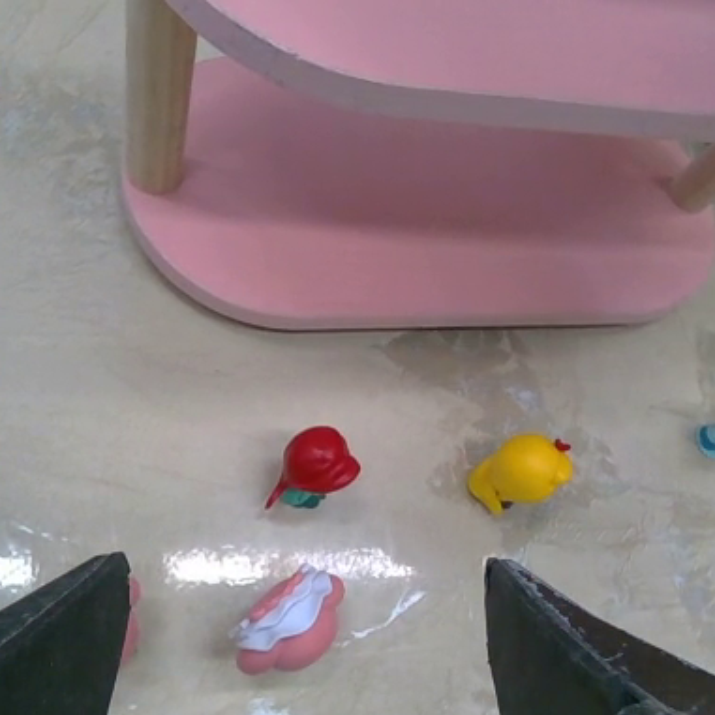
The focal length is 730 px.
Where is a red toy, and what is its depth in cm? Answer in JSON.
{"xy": [321, 468], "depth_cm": 34.9}
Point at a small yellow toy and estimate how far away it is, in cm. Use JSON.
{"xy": [530, 468], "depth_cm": 37.6}
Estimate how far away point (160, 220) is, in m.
0.388
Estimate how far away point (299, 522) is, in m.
0.387
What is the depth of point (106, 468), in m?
0.368
